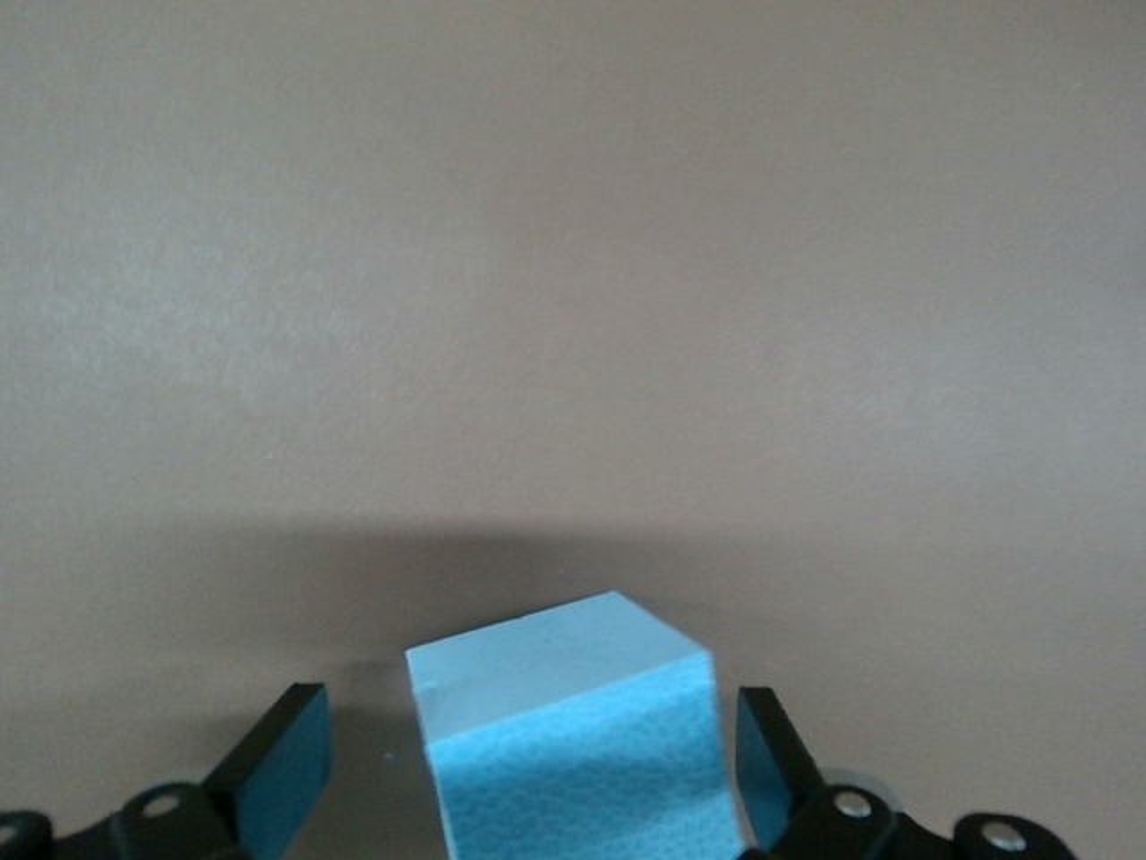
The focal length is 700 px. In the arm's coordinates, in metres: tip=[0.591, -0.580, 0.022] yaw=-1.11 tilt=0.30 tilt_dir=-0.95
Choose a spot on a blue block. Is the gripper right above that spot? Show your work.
Blue block: at (573, 717)
Where the gripper would land: (535, 700)
Gap right in the image ≈ -0.001 m
Gap up in the image ≈ 0.012 m (measured in the arm's xy plane; from this camera angle, the point appears below the landing spot)
Image right, in the arm's axes = (cos(yaw), sin(yaw)) = (cos(-1.11), sin(-1.11)) = (0.445, -0.896)
Image up, in the arm's axes = (-sin(yaw), cos(yaw)) = (0.896, 0.445)
Move = gap right * image right + gap up * image up = -0.001 * (0.445, -0.896) + 0.012 * (0.896, 0.445) = (0.010, 0.006) m
New position = tip + move = (0.591, -0.580) + (0.010, 0.006) = (0.601, -0.574) m
Distance to move = sqrt(0.010^2 + 0.006^2) = 0.012 m
Lined up (within 0.02 m)? 0.012 < 0.02, so yes
